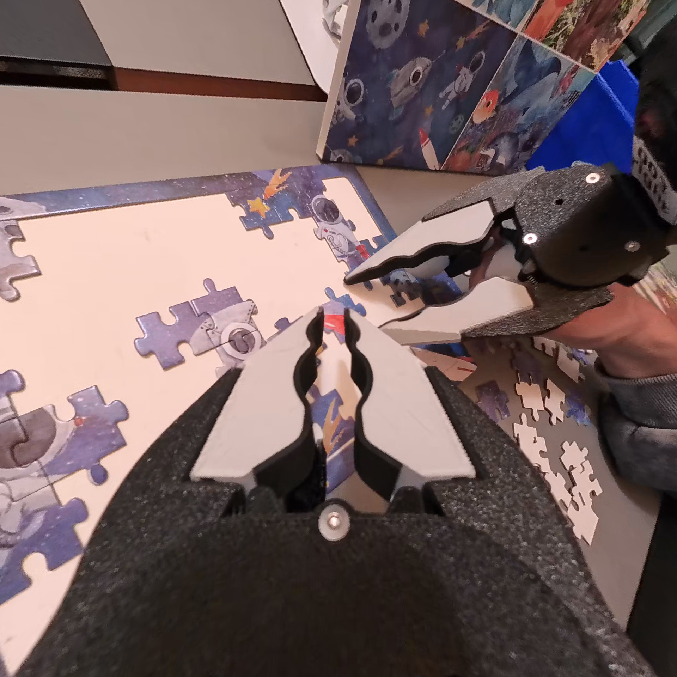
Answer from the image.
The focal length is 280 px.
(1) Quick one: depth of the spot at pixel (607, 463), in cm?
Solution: About 27.0 centimeters.
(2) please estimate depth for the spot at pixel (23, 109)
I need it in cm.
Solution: It's 15.9 centimeters away.
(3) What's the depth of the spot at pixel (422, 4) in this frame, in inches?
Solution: About 7.2 inches from the camera.
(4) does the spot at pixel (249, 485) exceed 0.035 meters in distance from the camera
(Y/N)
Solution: Y.
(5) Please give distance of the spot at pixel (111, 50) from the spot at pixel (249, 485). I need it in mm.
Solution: Estimated: 298 millimeters.
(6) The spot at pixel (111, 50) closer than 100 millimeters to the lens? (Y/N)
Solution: N.
